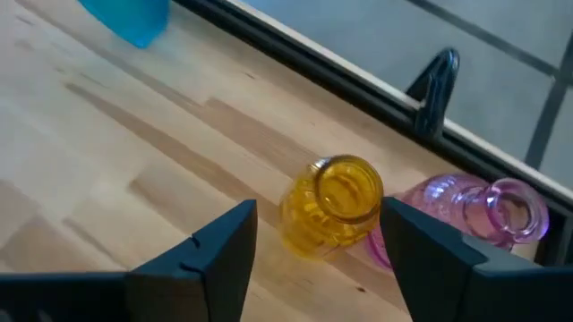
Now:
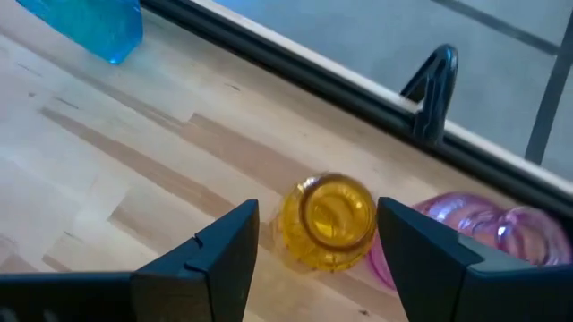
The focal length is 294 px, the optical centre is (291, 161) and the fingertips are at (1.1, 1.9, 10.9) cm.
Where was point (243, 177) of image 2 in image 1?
[254, 158]
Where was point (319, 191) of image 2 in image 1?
[331, 170]
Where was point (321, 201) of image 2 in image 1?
[332, 179]
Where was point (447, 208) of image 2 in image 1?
[440, 187]
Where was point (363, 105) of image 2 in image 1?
[371, 99]
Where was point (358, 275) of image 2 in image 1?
[357, 255]
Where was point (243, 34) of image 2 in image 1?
[263, 28]
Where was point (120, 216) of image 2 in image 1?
[137, 187]
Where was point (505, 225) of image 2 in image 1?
[492, 196]
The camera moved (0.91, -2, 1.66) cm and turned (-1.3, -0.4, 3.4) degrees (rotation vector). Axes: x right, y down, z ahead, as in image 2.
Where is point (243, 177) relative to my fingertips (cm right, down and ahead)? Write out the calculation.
In image 1: (254, 158)
Lens distortion: small
Corrected for the turn = (254, 158) rotated by (1.3, 0.4, -3.4) degrees = (256, 153)
Parallax in y = 153 − 177 = -24 px
Pixels from centre = 153 − 161 = -8 px
Depth = (focal length × move down − pixels from centre × move ahead) ÷ parallax = (294 × (-2) − (-8) × 1.66) ÷ (-24) = (-588 − (-13.28)) ÷ (-24) = -574.72 ÷ (-24) = 23.9 cm
Right of the camera = (x − centre x) × depth ÷ focal length = (243 − 291) × 23.9 ÷ 294 = -3.9 cm
Down from the camera = (y − centre y) × depth ÷ focal length = (177 − 161) × 23.9 ÷ 294 = 1.3 cm
From the fingertips = (right, down, depth) − fingertips = (-3.9, 1.3, 23.9) − (1.1, 1.9, 10.9) = (-5.0, -0.6, 13.0) cm
Is that point where the fingertips would close? no
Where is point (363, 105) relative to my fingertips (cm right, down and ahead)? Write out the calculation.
In image 1: (371, 99)
Lens distortion: small
Corrected for the turn = (371, 99) rotated by (1.3, 0.4, -3.4) degrees = (370, 87)
Parallax in y = 87 − 105 = -18 px
Pixels from centre = 87 − 161 = -74 px
Depth = (focal length × move down − pixels from centre × move ahead) ÷ parallax = (294 × (-2) − (-74) × 1.66) ÷ (-18) = (-588 − (-122.84)) ÷ (-18) = -465.16 ÷ (-18) = 25.8 cm
Right of the camera = (x − centre x) × depth ÷ focal length = (363 − 291) × 25.8 ÷ 294 = 6.3 cm
Down from the camera = (y − centre y) × depth ÷ focal length = (105 − 161) × 25.8 ÷ 294 = -4.9 cm
From the fingertips = (right, down, depth) − fingertips = (6.3, -4.9, 25.8) − (1.1, 1.9, 10.9) = (5.2, -6.8, 14.9) cm
Is that point where the fingertips would close? no
